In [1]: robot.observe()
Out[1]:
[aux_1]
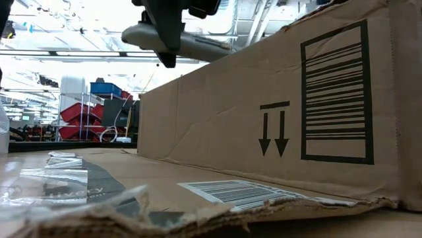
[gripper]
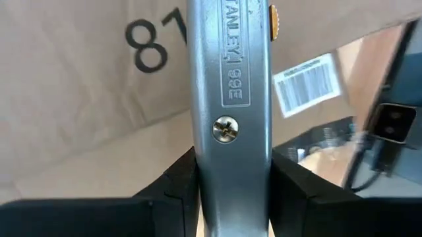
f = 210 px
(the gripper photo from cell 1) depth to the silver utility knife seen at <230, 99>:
0.071 m
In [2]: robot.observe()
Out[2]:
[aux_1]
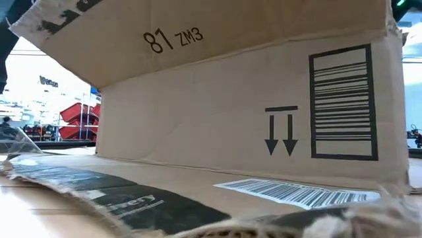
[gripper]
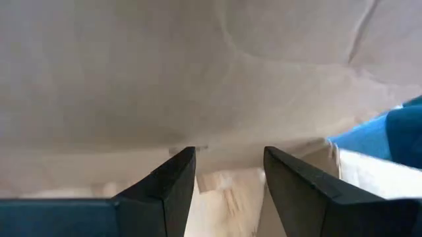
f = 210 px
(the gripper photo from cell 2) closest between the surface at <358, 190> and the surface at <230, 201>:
the surface at <358, 190>
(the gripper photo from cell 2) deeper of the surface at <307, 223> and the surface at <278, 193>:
the surface at <278, 193>
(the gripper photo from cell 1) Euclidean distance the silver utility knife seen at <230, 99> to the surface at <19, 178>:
0.224 m
